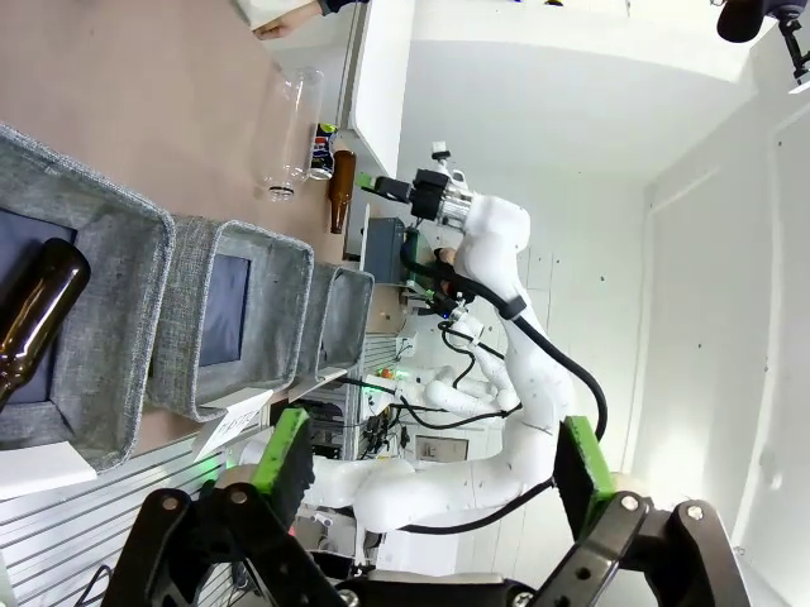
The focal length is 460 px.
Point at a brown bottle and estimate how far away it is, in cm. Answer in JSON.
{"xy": [342, 183], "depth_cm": 102.0}
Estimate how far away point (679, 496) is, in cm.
244.2
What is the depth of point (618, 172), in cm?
334.4
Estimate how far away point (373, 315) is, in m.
2.235
